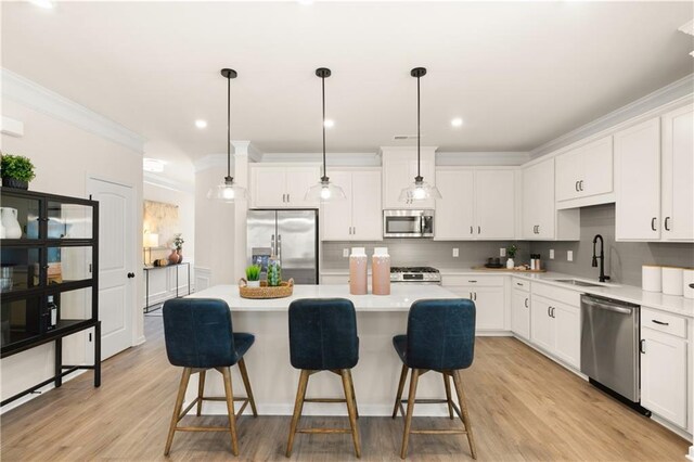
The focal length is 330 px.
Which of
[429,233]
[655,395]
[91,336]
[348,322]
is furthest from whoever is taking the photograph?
[429,233]

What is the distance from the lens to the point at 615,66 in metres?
2.58

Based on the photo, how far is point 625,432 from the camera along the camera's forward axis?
239cm

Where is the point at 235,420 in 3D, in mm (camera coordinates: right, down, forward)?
(-773, 1316, 2330)

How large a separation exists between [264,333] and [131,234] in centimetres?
268

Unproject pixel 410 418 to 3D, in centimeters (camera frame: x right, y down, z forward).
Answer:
(39, 116, 208)

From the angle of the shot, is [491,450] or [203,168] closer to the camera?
[491,450]

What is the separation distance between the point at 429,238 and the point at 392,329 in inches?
105

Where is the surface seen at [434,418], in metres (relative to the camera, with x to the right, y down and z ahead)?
(0.68, 1.45, 2.60)

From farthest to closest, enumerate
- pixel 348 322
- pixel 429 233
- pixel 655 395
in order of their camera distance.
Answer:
1. pixel 429 233
2. pixel 655 395
3. pixel 348 322

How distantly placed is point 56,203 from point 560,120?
199 inches

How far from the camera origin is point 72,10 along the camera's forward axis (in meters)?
1.94

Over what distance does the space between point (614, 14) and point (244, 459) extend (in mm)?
3513

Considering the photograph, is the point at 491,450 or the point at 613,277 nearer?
the point at 491,450

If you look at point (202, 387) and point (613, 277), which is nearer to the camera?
point (202, 387)

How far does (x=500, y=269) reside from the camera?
4793 millimetres

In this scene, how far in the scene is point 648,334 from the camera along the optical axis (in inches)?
98.3

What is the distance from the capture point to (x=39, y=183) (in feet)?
9.77

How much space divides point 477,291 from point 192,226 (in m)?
6.84

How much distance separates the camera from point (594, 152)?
342 cm

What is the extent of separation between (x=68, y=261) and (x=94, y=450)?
167 cm

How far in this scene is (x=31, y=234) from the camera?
2572 mm

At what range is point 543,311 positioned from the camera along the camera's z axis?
3.83 m
